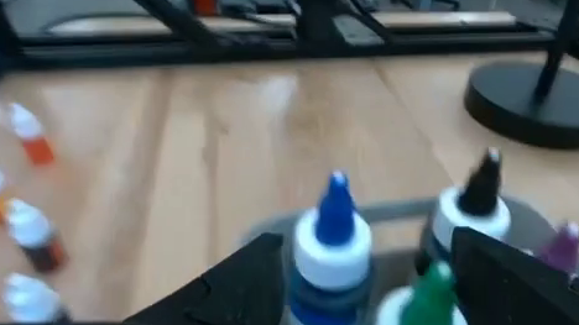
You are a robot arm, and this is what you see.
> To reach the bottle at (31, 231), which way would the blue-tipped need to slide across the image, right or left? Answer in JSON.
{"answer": "left"}
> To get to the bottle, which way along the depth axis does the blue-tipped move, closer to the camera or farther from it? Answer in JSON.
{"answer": "farther"}
